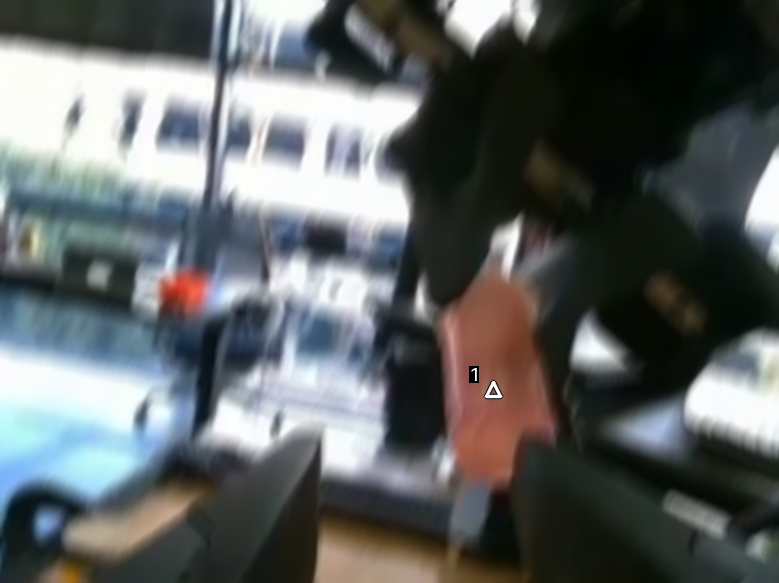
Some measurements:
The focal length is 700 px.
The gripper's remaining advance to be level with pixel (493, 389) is 2.7 inches.
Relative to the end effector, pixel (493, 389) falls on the right.
